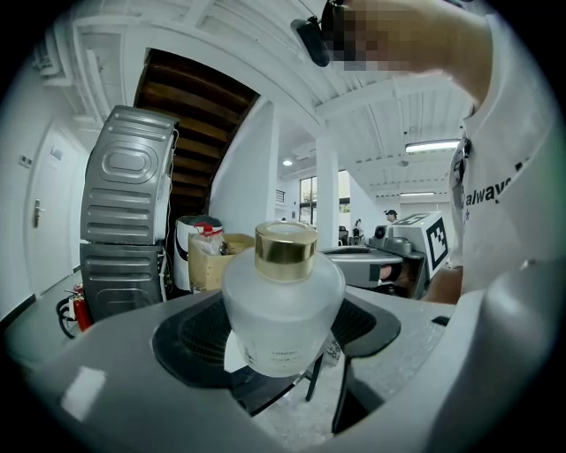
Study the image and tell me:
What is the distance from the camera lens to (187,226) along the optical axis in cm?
124.9

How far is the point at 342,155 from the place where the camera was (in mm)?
2320

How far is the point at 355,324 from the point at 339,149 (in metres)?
2.76

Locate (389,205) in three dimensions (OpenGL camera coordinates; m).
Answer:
(4.497, 0.809, -4.748)

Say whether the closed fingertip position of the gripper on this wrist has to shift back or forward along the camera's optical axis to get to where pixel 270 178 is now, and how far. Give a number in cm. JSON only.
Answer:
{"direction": "forward", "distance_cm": 105.7}

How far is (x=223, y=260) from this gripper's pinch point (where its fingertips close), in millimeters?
631

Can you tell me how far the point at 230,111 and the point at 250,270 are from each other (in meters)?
1.90

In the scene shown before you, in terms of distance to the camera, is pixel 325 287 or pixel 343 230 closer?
pixel 325 287

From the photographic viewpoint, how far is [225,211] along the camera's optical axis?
71.15 inches

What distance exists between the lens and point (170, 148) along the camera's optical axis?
25.53 inches

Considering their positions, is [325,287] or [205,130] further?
[205,130]

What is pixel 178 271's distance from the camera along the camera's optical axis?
1221mm

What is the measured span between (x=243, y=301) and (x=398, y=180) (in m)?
5.31

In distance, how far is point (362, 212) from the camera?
216.68 inches

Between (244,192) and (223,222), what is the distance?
0.67m

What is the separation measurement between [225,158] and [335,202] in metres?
1.86

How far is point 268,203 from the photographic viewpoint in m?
1.16

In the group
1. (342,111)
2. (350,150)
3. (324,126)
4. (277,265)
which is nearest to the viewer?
(277,265)

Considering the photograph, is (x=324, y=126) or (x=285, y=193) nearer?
(x=324, y=126)

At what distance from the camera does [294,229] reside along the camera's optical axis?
7.9 cm

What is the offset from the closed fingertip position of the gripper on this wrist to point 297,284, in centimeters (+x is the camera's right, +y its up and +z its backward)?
(0.0, 2.0, 3.8)

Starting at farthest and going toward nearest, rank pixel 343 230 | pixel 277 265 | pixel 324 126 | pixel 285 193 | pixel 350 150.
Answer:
pixel 285 193, pixel 343 230, pixel 350 150, pixel 324 126, pixel 277 265

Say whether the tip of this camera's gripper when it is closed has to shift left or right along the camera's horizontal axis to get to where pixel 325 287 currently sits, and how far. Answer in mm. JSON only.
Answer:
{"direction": "right", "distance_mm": 17}

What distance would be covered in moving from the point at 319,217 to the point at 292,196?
4013mm

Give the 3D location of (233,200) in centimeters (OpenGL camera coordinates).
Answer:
(-64.4, 31.4, -164.1)

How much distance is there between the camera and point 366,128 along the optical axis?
5.481 feet

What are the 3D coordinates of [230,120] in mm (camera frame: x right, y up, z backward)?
(-622, 1229, -1280)
